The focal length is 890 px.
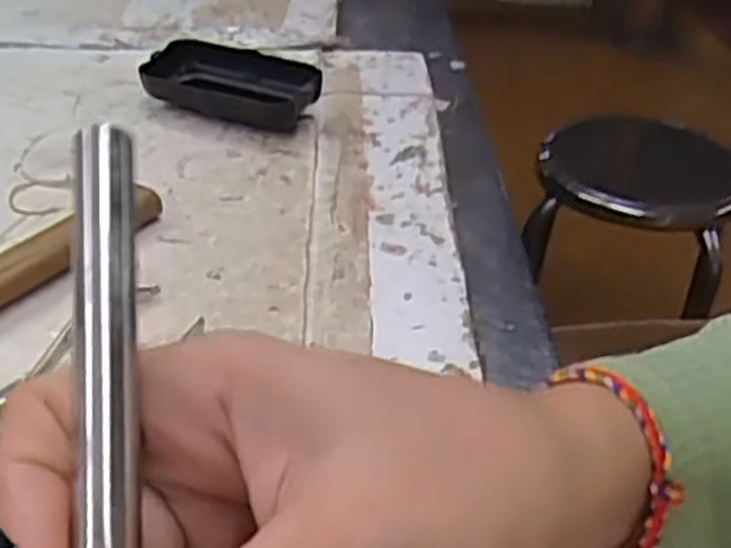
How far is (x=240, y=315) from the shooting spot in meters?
0.394

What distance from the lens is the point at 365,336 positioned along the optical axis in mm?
384

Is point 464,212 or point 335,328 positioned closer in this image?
point 335,328

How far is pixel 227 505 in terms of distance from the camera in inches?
6.87

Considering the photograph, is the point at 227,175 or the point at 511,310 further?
the point at 227,175

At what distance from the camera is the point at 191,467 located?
6.55 inches

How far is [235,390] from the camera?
165 millimetres

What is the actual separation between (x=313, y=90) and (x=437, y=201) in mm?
108

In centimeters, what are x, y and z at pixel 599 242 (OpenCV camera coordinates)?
(42.2, -5.4, 167.7)

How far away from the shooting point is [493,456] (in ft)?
0.531

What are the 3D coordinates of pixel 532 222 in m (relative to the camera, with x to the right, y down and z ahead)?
(0.234, -0.071, 1.298)

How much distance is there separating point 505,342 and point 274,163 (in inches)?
6.96

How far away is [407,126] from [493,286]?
5.71 inches

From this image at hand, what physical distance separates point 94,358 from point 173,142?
37.9cm

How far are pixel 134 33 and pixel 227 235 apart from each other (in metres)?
0.291

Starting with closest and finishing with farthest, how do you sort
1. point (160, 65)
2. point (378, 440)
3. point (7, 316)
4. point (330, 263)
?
point (378, 440) → point (7, 316) → point (330, 263) → point (160, 65)

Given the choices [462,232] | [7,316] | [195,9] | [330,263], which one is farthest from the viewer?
[195,9]

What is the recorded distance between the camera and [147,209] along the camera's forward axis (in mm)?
444

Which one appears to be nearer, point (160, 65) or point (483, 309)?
point (483, 309)

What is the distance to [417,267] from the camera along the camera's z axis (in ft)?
1.415

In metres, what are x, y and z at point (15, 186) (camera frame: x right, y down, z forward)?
(-0.192, -0.048, 0.474)

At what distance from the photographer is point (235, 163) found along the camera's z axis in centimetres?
50.7

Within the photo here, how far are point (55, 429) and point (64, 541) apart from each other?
0.90 inches
